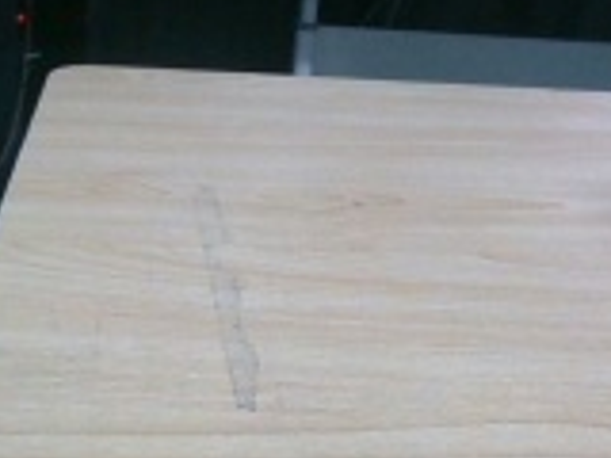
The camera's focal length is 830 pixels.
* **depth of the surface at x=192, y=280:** 11 inches.
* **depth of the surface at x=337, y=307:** 11 inches.
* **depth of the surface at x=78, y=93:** 17 inches.
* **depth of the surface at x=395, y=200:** 15 inches.
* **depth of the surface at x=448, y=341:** 11 inches.
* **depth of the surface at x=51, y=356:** 10 inches.
